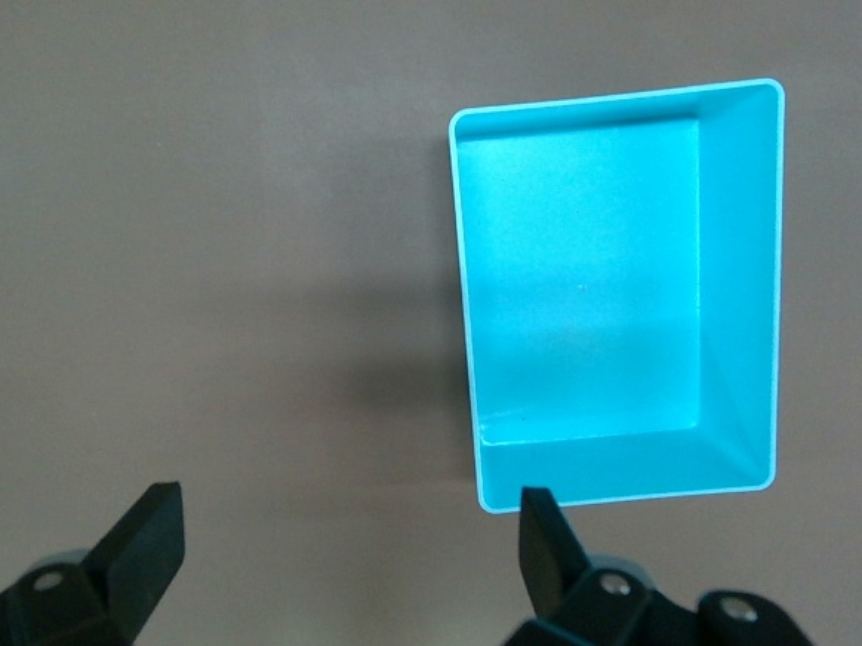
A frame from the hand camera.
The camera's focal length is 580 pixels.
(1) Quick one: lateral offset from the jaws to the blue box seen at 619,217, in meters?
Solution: Right by 0.219 meters.
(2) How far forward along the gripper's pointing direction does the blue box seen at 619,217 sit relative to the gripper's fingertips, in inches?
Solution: ~14.4 inches.
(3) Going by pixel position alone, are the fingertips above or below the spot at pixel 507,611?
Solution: Above.
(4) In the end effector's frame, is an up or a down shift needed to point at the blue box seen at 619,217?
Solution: Up.
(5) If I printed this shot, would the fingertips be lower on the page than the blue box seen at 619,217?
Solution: Yes.
